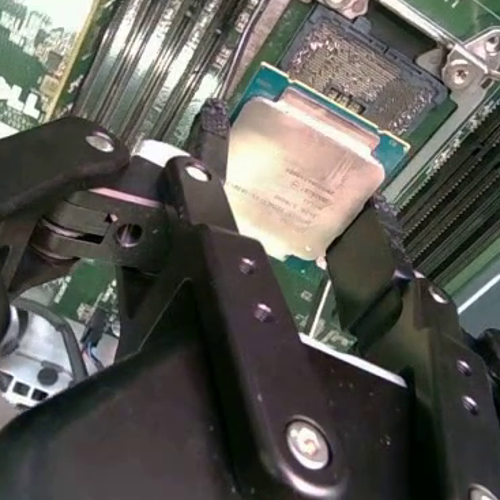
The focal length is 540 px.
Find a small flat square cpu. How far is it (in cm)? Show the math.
Position in the image: (307, 155)
Endpoints: (229, 135), (359, 210)
Apparent size = √((359 − 229)² + (210 − 135)²) = 150 px
Physical size ≈ 4.2 cm
Depth = focal length × physical size ÷ apparent size = 540 × 4.2 ÷ 150 = 15.1 cm
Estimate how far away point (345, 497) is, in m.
0.07
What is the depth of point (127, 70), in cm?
17.3
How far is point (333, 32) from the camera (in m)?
0.16
